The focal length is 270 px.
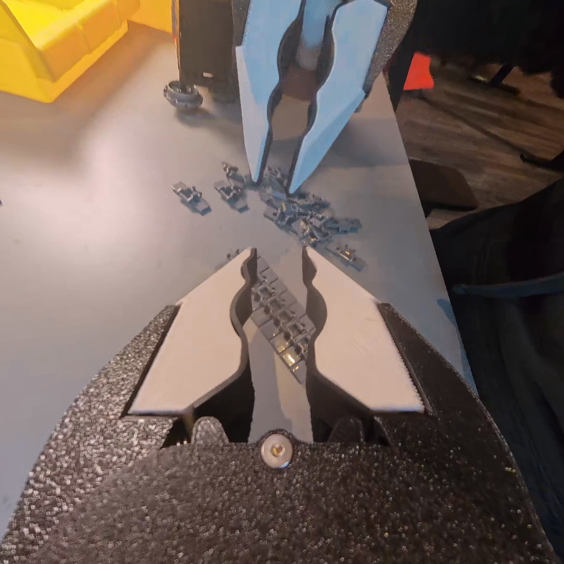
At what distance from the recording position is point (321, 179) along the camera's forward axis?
0.295m

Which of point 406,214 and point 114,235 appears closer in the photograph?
point 114,235

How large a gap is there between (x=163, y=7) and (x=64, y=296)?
403mm

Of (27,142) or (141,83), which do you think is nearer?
(27,142)

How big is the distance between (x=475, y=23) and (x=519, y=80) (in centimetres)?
389.6

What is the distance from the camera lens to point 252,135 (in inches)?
5.59

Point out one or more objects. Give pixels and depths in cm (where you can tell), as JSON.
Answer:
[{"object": "grey table", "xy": [84, 235], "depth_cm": 20.6}, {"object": "yellow bin", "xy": [42, 25]}, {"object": "small black wheel", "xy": [184, 95], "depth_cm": 28.1}, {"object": "black stand", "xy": [203, 25], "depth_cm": 24.0}]

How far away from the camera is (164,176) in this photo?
0.826 ft

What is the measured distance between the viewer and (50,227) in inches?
8.02

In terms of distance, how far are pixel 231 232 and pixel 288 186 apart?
9.7 cm

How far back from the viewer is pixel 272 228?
0.247 m

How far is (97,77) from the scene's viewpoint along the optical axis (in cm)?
29.9

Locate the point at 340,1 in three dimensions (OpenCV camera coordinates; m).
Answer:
(0.032, -0.154, 0.147)

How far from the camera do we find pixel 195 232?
228 millimetres

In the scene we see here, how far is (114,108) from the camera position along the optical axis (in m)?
0.281

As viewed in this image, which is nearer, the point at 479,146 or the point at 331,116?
the point at 331,116

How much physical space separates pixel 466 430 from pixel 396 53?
1014 millimetres

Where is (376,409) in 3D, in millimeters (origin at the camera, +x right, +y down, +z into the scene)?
(22, 30, 63)
